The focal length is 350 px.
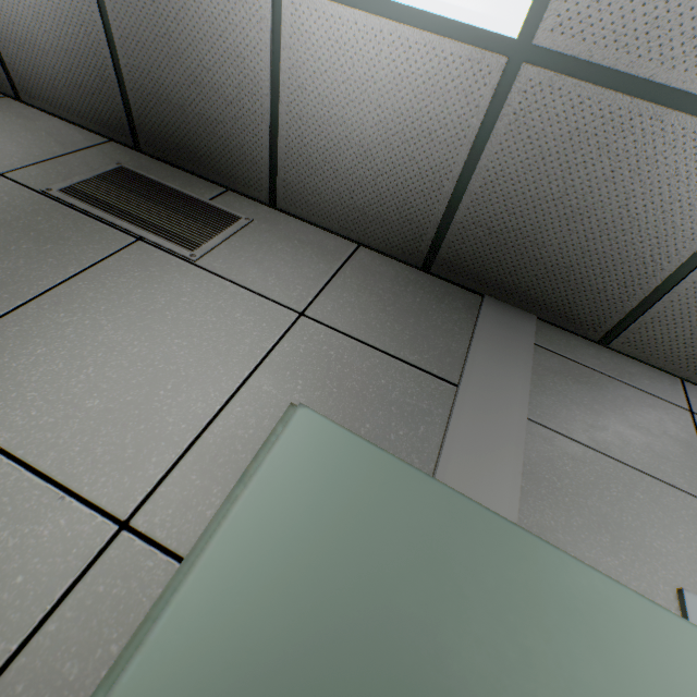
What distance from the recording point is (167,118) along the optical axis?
6.61 feet

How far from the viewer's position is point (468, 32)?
4.20 ft

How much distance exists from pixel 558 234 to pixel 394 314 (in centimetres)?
82

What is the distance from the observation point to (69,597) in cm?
85

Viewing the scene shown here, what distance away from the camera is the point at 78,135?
7.49 ft

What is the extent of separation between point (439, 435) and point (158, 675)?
1020 millimetres

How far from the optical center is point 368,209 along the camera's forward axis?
6.16 ft

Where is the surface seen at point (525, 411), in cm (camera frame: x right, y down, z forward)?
(74, 26, 145)

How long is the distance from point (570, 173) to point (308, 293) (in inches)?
48.0

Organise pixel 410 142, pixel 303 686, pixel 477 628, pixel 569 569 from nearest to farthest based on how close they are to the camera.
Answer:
1. pixel 303 686
2. pixel 477 628
3. pixel 569 569
4. pixel 410 142

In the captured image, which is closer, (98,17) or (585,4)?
(585,4)

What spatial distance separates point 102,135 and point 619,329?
333 centimetres

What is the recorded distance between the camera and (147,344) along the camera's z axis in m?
1.35

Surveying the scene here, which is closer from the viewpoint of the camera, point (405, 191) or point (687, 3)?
point (687, 3)

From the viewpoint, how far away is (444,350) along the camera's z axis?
163 centimetres

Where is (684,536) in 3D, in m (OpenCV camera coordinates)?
(1.20, 0.67, 1.24)

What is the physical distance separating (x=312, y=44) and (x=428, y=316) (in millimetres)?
1300

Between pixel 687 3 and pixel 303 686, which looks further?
pixel 687 3

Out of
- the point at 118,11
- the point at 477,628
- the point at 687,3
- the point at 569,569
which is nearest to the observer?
the point at 477,628

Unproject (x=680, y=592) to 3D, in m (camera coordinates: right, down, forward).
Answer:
(1.04, 0.77, 1.10)

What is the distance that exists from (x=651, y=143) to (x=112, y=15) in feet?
8.27

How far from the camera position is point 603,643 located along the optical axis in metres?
0.86

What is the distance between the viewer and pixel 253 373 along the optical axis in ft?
4.46
